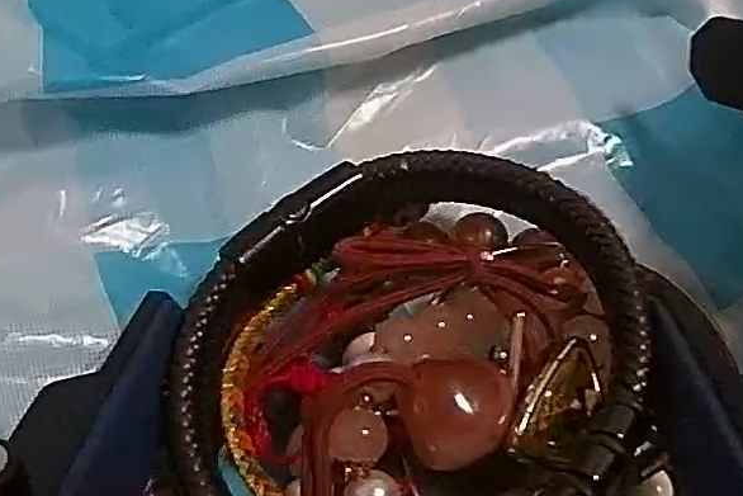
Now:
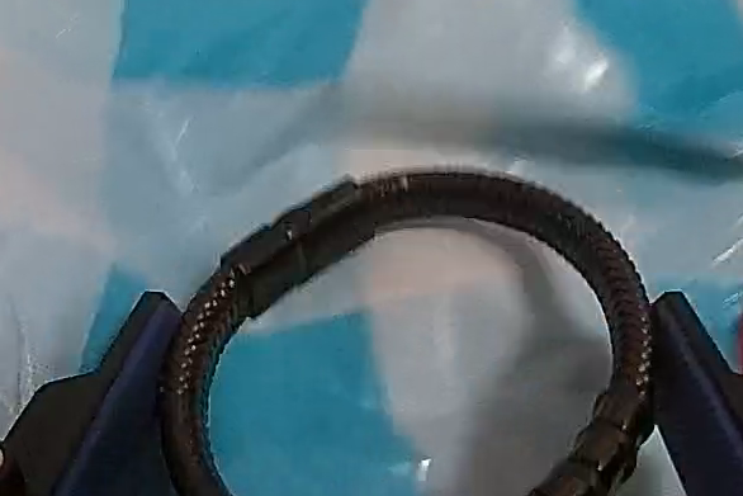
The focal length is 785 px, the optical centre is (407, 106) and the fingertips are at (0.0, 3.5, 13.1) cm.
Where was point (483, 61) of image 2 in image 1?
out of view
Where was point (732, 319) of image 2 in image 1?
[202, 278]
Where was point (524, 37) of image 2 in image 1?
out of view
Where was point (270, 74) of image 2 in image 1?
out of view
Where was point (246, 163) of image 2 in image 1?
out of view
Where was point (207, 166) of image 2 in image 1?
out of view
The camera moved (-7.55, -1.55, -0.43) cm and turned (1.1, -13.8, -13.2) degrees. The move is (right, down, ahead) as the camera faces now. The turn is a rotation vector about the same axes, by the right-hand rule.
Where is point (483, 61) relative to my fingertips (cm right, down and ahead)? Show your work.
In image 1: out of view, so can't triangulate
Depth by eye ≈ 16.1 cm
Right of the camera = (x − centre x) × depth / focal length = (483 − 407) × 16.1 / 785 = 1.6 cm
Down from the camera = (y − centre y) × depth / focal length = (61 − 106) × 16.1 / 785 = -0.9 cm
Offset = (right, down, depth) − fingertips = (1.6, -0.9, 16.1) − (0.0, 3.5, 13.1) = (1.6, -4.4, 3.0) cm
Would closing now pinch that exact spot? no
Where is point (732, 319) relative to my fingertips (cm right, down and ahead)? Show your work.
In image 1: (202, 278)
Lens distortion: too large to triangulate
Depth by eye ≈ 14.9 cm
Right of the camera ≈ 6.7 cm
Down from the camera ≈ 4.4 cm
Offset = (right, down, depth) − fingertips = (6.7, 4.4, 14.9) − (0.0, 3.5, 13.1) = (6.7, 0.9, 1.8) cm
Would closing now pinch that exact spot? no
